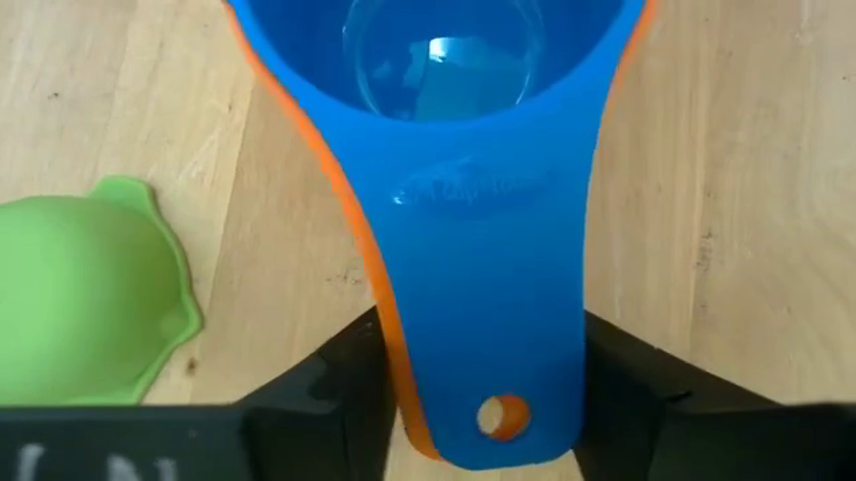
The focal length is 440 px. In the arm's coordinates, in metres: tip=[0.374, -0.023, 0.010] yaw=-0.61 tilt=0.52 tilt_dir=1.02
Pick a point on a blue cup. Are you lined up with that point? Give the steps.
Blue cup: pixel (442, 92)
Going straight down, the gripper lands at: (471, 319)
Offset right in the image ≈ -0.006 m
Offset up in the image ≈ 0.061 m
Image right, in the arm's axes = (cos(yaw), sin(yaw)) = (cos(-0.61), sin(-0.61)) = (0.820, -0.573)
Image up, in the arm's axes = (-sin(yaw), cos(yaw)) = (0.573, 0.820)
Move = offset right · image right + offset up · image up = -0.006 · (0.820, -0.573) + 0.061 · (0.573, 0.820) = (0.030, 0.053) m
New position = tip + move = (0.374, -0.023) + (0.030, 0.053) = (0.404, 0.030) m
Length of the move = √(0.030² + 0.053²) = 0.061 m
Lined up (within 0.02 m)? 0.061 ≥ 0.02, so no
